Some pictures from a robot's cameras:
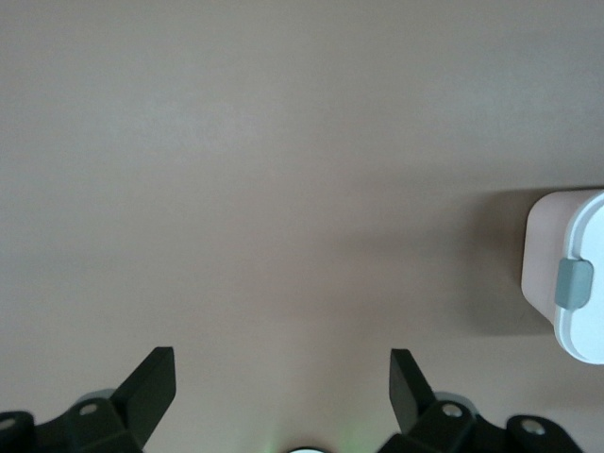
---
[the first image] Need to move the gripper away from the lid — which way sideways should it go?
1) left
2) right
1) left
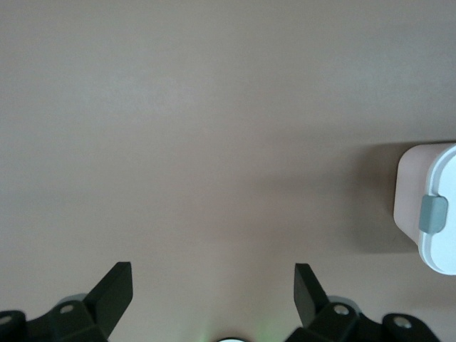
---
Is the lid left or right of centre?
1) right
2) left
1) right
